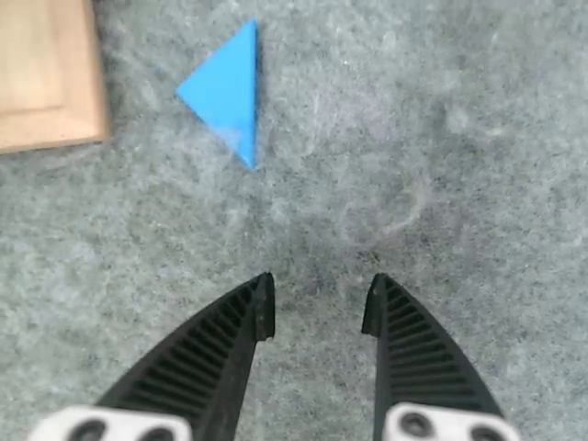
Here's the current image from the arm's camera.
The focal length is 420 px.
1. What's the distance to the spot at pixel (28, 347) from the camera position?
About 13.9 centimeters.
2. What's the camera's distance to the spot at pixel (152, 26)?
About 13.8 centimeters.
3. Tell me the distance between the spot at pixel (152, 26) and the spot at pixel (550, 148).
About 14.6 centimeters.
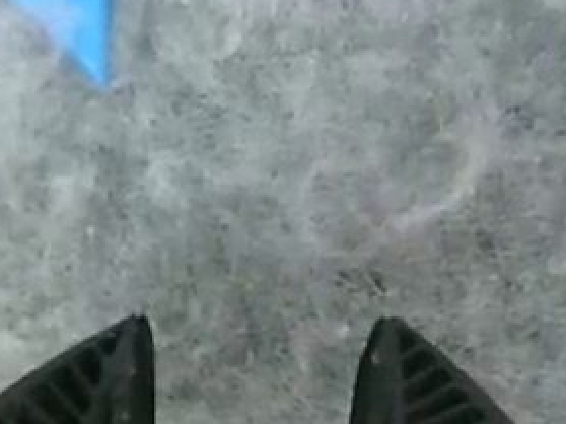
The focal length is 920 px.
4. What's the distance to the spot at pixel (88, 374) from the camera position?
About 11.5 centimeters.
5. What's the camera's distance to the spot at pixel (427, 118)?
About 15.1 centimeters.
6. Tell me the distance between the spot at pixel (181, 214) and the spot at pixel (427, 118).
About 4.2 centimeters.
